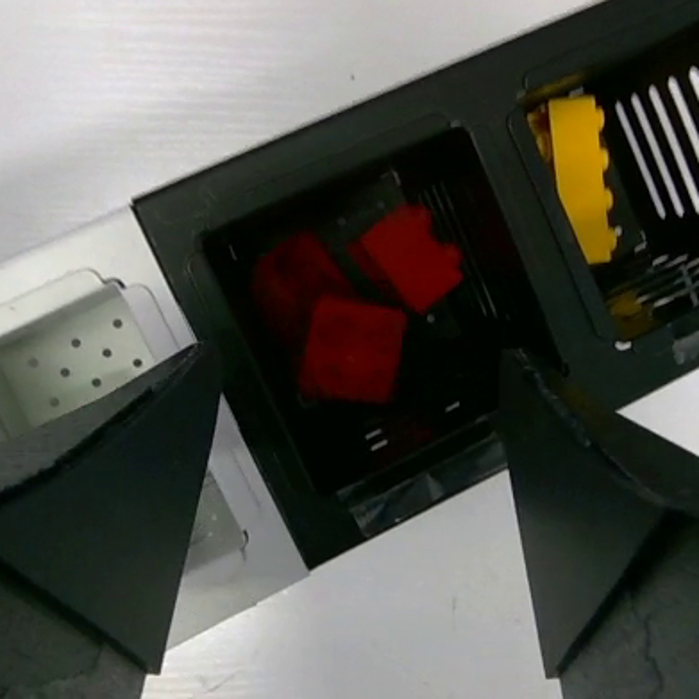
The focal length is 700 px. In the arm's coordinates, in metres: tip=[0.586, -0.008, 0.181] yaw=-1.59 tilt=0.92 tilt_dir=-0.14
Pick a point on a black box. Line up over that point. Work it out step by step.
Black box: at (319, 154)
Going straight down, the gripper lands at: (331, 335)
Offset right in the image ≈ -0.007 m
Offset up in the image ≈ 0.050 m
Image right, in the arm's axes = (cos(yaw), sin(yaw)) = (cos(-1.59), sin(-1.59)) = (-0.019, -1.000)
Image up, in the arm's axes = (-sin(yaw), cos(yaw)) = (1.000, -0.019)
Move = offset right * image right + offset up * image up = -0.007 * (-0.019, -1.000) + 0.050 * (1.000, -0.019) = (0.050, 0.006) m
Target = tip + move = (0.586, -0.008) + (0.050, 0.006) = (0.636, -0.002) m
Length of the move = sqrt(0.050^2 + 0.006^2) = 0.050 m
Lined up to begin with (within 0.02 m)? 0.050 >= 0.02, so no
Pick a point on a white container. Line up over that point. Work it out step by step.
White container: at (63, 360)
Going straight down, the gripper lands at: (331, 335)
Offset right in the image ≈ -0.100 m
Offset up in the image ≈ -0.013 m
Image right, in the arm's axes = (cos(yaw), sin(yaw)) = (cos(-1.59), sin(-1.59)) = (-0.019, -1.000)
Image up, in the arm's axes = (-sin(yaw), cos(yaw)) = (1.000, -0.019)
Move = offset right * image right + offset up * image up = -0.100 * (-0.019, -1.000) + (-0.013) * (1.000, -0.019) = (-0.011, 0.100) m
Target = tip + move = (0.586, -0.008) + (-0.011, 0.100) = (0.575, 0.092) m
Length of the move = sqrt((-0.011)^2 + 0.100^2) = 0.101 m
Lined up to begin with (within 0.02 m)? 0.101 >= 0.02, so no
